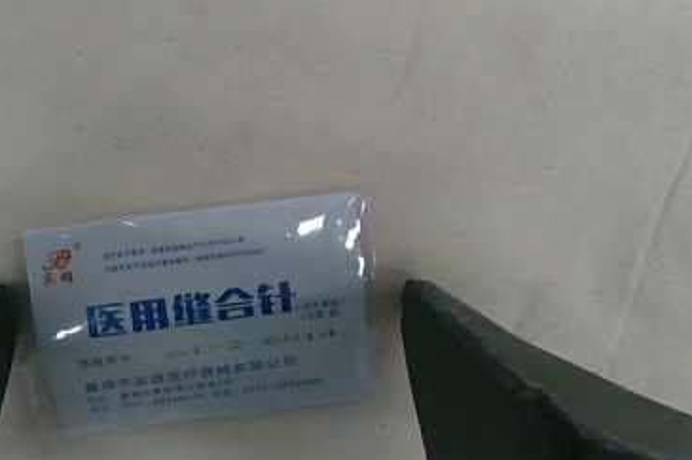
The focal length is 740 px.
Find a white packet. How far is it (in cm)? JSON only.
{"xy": [220, 309], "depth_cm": 15.2}
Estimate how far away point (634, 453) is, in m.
0.066
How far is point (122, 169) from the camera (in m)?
0.148
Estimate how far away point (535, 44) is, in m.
0.149
